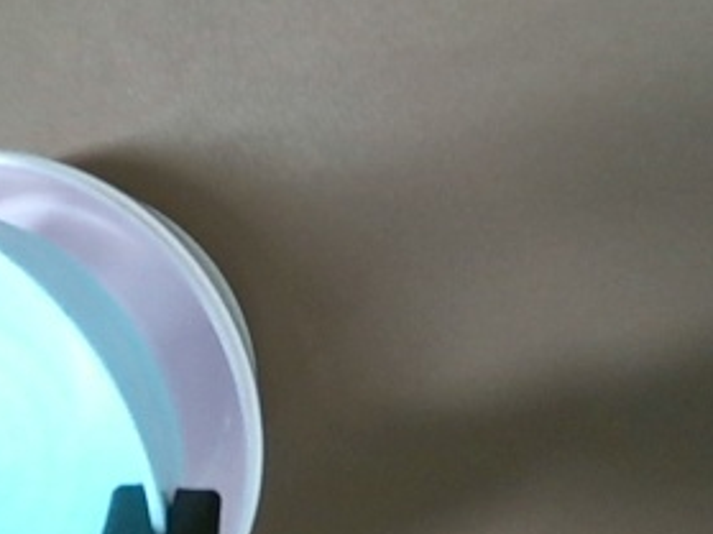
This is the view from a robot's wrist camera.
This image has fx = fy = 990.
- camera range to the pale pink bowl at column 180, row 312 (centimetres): 24
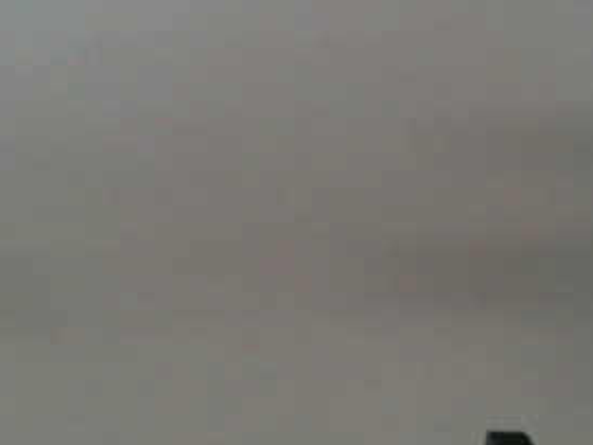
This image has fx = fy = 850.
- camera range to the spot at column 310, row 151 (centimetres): 54
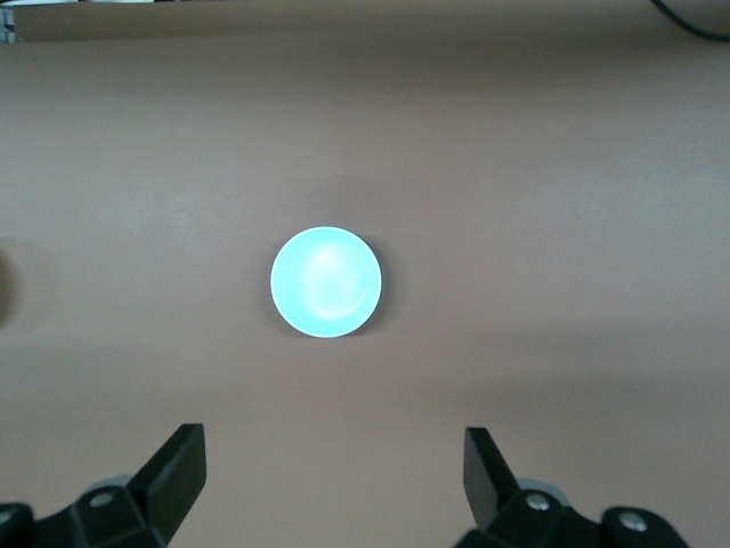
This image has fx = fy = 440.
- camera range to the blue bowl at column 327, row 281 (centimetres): 52
